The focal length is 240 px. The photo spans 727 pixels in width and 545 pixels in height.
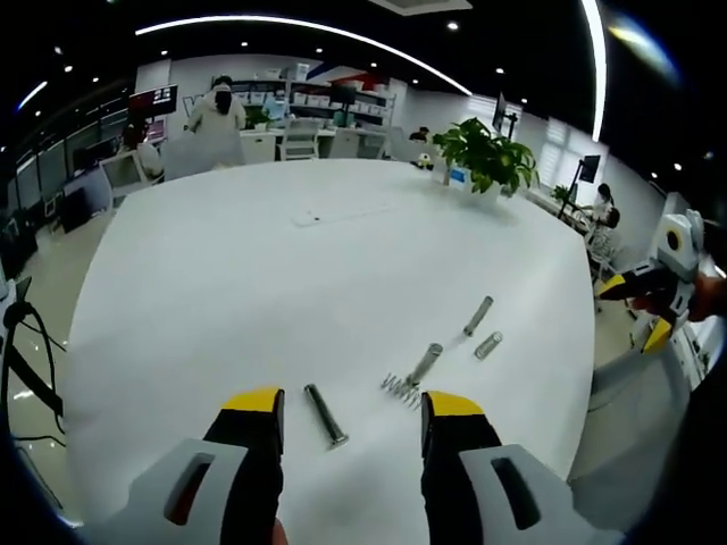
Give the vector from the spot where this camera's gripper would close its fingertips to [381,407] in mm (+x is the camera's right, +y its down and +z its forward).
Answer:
(17, 53, 81)

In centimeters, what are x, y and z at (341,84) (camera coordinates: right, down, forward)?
(-28.5, -336.6, 302.7)

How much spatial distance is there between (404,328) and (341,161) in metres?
0.980

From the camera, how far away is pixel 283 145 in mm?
2442

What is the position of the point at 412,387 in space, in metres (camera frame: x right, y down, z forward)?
(0.053, 0.102, 0.215)

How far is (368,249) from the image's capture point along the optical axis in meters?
0.406

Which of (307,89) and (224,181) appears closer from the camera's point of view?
(224,181)

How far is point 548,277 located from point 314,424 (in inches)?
23.79

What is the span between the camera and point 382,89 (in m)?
4.916

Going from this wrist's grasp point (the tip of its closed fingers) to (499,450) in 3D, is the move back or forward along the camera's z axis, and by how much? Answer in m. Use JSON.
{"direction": "back", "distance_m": 0.062}

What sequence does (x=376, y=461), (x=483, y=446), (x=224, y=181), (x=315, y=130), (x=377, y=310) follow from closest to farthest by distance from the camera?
(x=483, y=446) < (x=376, y=461) < (x=377, y=310) < (x=224, y=181) < (x=315, y=130)

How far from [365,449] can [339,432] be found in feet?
0.089

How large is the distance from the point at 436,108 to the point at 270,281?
722.9 centimetres

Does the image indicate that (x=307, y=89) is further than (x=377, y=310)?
Yes

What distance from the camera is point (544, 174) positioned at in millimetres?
3662

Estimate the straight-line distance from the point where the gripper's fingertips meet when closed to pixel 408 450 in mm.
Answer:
103

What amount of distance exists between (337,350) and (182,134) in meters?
5.802

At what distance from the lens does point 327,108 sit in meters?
4.459

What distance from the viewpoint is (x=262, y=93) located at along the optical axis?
12.031 ft

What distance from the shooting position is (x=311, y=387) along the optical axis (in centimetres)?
19.1

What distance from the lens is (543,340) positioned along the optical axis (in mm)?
291

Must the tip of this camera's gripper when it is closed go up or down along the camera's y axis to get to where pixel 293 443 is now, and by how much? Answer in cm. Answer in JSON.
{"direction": "down", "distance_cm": 7.0}

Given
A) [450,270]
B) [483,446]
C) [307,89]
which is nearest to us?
[483,446]

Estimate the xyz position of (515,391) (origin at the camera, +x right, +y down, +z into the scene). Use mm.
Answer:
(185, 127, 218)

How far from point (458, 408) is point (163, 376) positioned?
0.253 m

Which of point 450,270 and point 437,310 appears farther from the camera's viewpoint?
point 450,270

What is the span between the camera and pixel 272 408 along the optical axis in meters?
0.084
